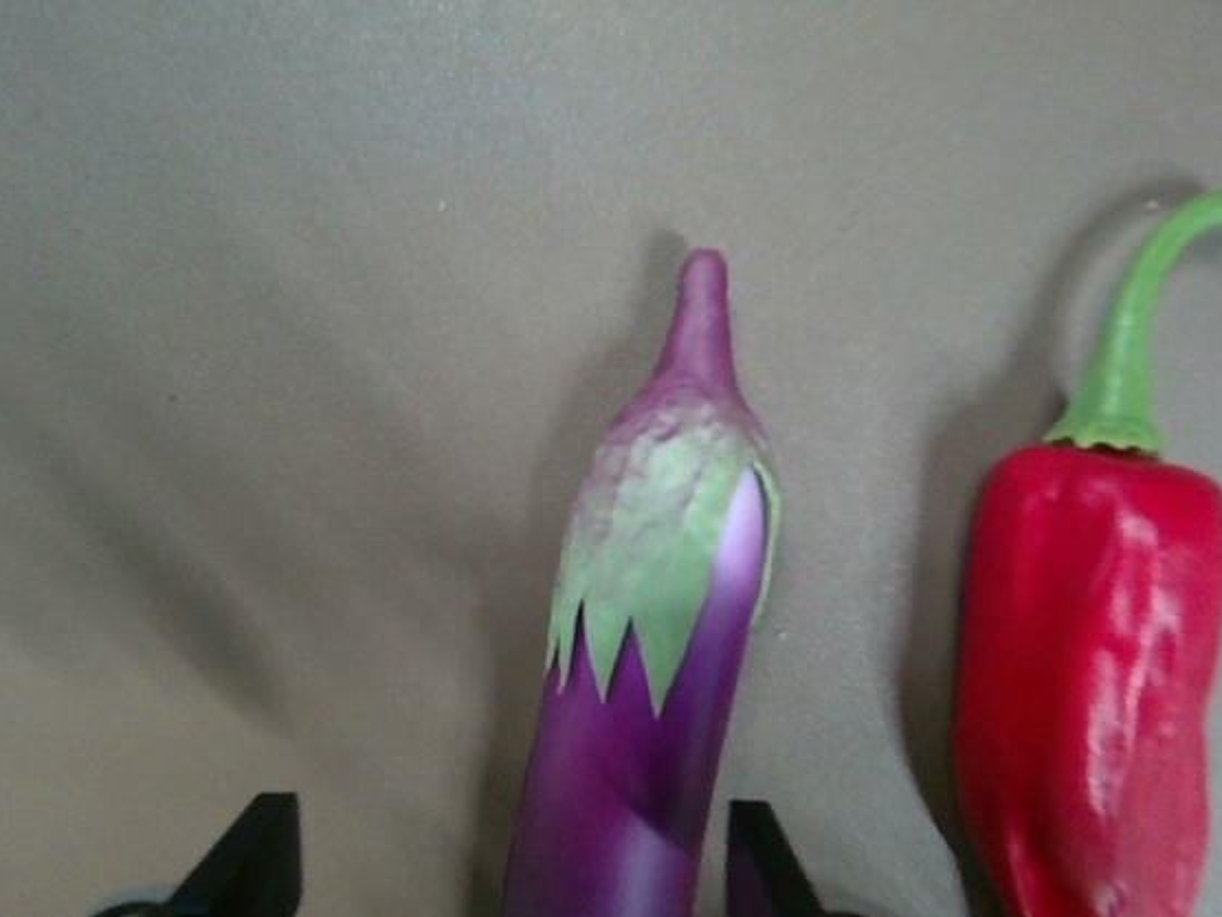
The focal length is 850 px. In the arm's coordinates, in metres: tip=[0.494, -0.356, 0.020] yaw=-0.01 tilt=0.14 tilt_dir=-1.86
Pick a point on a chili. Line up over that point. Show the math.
Chili: pixel (1089, 704)
Going straight down, the gripper lands at: (513, 859)
Gap right in the picture ≈ 0.100 m
Gap up in the picture ≈ 0.036 m
Picture right, in the arm's axes = (cos(yaw), sin(yaw)) = (cos(-0.01), sin(-0.01)) = (1.000, -0.010)
Picture up, in the arm's axes = (-sin(yaw), cos(yaw)) = (0.010, 1.000)
Move = gap right × picture right + gap up × picture up = 0.100 × (1.000, -0.010) + 0.036 × (0.010, 1.000) = (0.100, 0.035) m
New position = tip + move = (0.494, -0.356) + (0.100, 0.035) = (0.594, -0.321) m
Distance to move = √(0.100² + 0.035²) = 0.106 m
Lined up already (within 0.02 m)? 0.106 ≥ 0.02, so no
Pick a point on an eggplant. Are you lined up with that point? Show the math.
Eggplant: pixel (627, 816)
Going straight down, the gripper lands at: (513, 859)
Gap right in the picture ≈ 0.022 m
Gap up in the picture ≈ 0.018 m
Picture right, in the arm's axes = (cos(yaw), sin(yaw)) = (cos(-0.01), sin(-0.01)) = (1.000, -0.010)
Picture up, in the arm's axes = (-sin(yaw), cos(yaw)) = (0.010, 1.000)
Move = gap right × picture right + gap up × picture up = 0.022 × (1.000, -0.010) + 0.018 × (0.010, 1.000) = (0.022, 0.018) m
New position = tip + move = (0.494, -0.356) + (0.022, 0.018) = (0.516, -0.338) m
Distance to move = √(0.022² + 0.018²) = 0.028 m
Lined up (within 0.02 m)? 0.028 ≥ 0.02, so no
